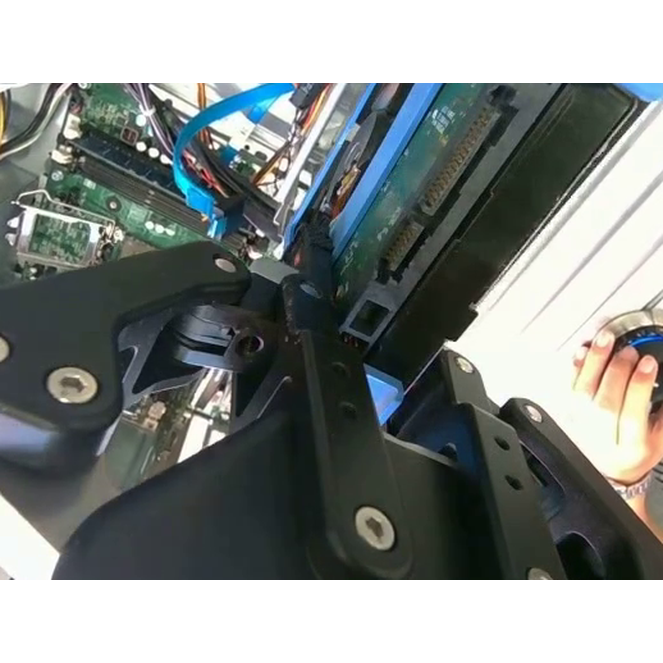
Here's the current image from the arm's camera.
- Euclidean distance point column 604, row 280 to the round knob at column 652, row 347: 65 mm
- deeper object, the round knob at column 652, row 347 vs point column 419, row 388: the round knob at column 652, row 347
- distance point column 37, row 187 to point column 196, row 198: 254 mm
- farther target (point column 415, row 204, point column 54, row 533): point column 415, row 204
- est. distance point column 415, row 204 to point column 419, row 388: 43 mm
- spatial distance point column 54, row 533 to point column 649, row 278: 477 mm
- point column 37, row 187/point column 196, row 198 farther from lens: point column 37, row 187
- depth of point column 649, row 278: 425 mm
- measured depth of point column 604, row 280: 427 mm
